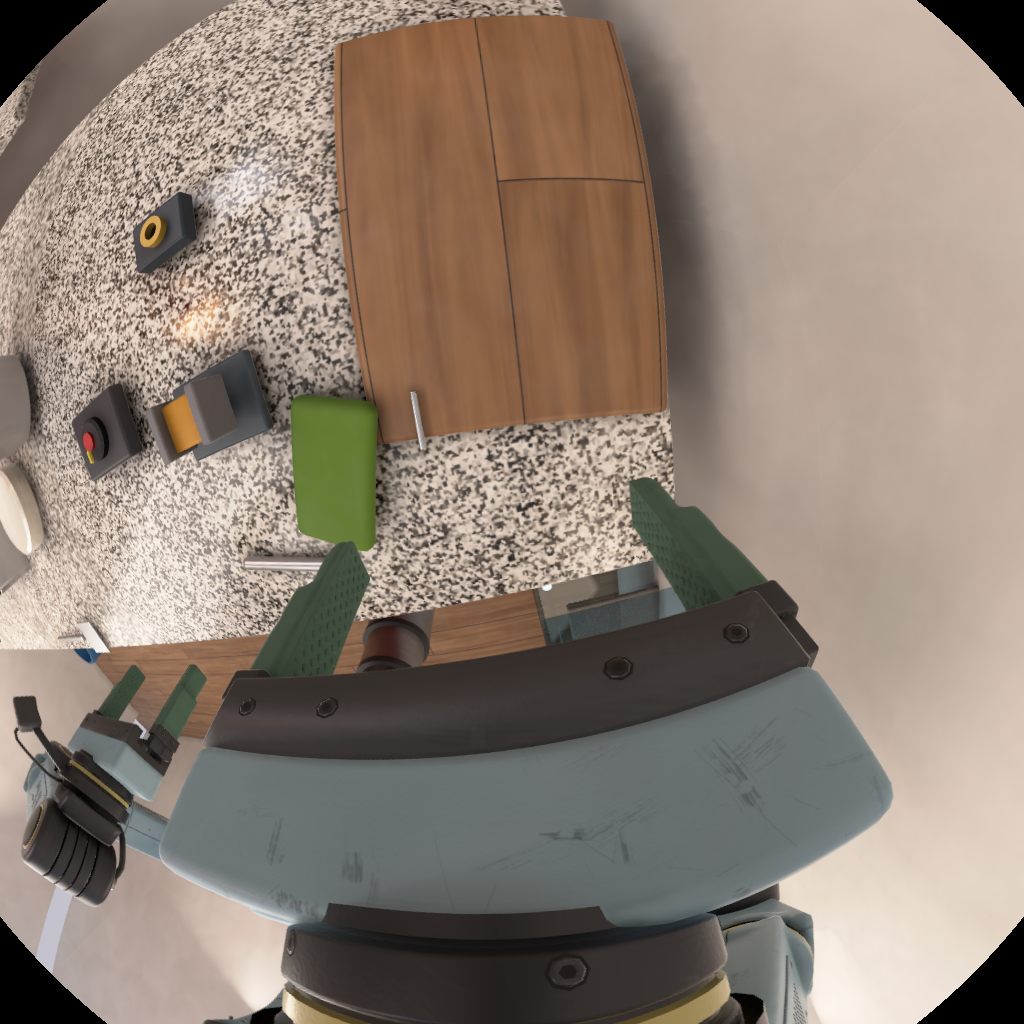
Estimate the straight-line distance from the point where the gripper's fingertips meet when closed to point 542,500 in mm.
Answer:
277

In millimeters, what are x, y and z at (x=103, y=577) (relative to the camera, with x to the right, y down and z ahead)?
(-756, 121, 438)

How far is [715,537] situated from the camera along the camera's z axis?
0.328ft

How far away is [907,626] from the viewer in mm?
206

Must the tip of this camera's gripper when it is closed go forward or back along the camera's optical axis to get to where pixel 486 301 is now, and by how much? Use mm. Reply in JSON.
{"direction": "forward", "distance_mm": 165}

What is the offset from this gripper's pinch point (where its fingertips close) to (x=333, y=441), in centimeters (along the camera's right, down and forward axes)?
(-16.2, -7.6, 19.3)

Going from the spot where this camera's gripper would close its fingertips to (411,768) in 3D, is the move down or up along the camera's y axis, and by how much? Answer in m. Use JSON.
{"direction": "down", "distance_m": 0.028}

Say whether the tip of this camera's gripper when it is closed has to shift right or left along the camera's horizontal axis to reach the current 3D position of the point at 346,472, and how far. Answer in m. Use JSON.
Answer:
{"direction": "left", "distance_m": 0.152}

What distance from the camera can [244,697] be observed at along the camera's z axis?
0.203 feet

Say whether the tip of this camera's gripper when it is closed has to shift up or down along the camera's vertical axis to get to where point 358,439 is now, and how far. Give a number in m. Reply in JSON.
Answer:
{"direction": "up", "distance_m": 0.075}

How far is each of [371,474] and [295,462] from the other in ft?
0.292

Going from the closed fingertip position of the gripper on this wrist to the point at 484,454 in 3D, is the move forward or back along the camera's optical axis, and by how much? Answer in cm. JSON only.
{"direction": "forward", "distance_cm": 24.7}

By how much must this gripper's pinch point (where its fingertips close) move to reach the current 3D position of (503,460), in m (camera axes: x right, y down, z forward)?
(-0.001, -0.061, 0.251)

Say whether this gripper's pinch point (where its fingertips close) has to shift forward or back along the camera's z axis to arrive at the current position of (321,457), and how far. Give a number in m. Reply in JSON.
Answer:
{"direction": "forward", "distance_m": 0.202}

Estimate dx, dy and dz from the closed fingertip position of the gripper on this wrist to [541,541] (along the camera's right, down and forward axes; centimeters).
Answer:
(4.2, 2.5, 29.6)

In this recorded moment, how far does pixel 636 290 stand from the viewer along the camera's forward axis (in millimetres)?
317

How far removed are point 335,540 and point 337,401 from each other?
0.487 ft

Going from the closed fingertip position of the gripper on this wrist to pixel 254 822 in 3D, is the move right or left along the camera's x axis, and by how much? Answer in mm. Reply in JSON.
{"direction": "left", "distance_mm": 30}

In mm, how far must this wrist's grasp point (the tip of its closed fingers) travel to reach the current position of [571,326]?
260
